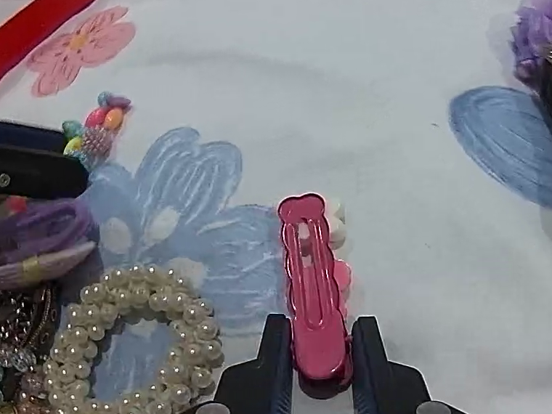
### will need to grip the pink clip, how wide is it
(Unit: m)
0.014

